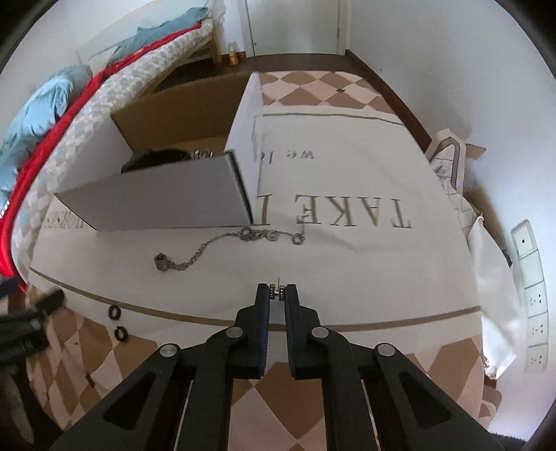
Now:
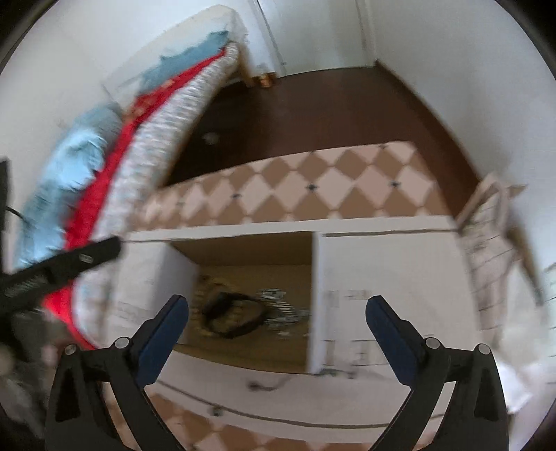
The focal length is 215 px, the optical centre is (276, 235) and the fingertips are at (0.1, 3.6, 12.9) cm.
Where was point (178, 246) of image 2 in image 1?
[115, 117]
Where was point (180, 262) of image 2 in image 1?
[114, 138]
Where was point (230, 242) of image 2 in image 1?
[165, 99]
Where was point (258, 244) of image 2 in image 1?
[192, 98]
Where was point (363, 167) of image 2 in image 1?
[311, 79]
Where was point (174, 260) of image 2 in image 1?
[108, 132]
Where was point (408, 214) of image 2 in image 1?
[353, 107]
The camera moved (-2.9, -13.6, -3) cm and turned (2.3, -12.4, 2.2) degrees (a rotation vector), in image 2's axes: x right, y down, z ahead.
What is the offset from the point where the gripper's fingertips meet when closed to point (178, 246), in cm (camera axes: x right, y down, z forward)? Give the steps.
Match in image 1: (115, 117)
Lens distortion: too large to triangulate
Depth by eye ≈ 24.0 cm
Right of the camera ≈ -11.8 cm
Down from the camera ≈ 1.3 cm
From the fingertips = (right, down, depth) - fingertips = (-11.8, 1.3, 24.0) - (0.1, 3.6, 12.9) = (-11.9, -2.3, 11.1) cm
Would closing now pinch that exact spot? no
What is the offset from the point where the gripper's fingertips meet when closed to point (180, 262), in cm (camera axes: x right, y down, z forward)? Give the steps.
Match in image 1: (114, 138)
Lens distortion: too large to triangulate
Depth by eye ≈ 25.3 cm
Right of the camera ≈ -12.2 cm
Down from the camera ≈ 3.4 cm
From the fingertips = (right, down, depth) - fingertips = (-12.2, 3.4, 25.3) - (0.1, 3.6, 12.9) = (-12.3, -0.2, 12.4) cm
Would closing now pinch that exact spot? no
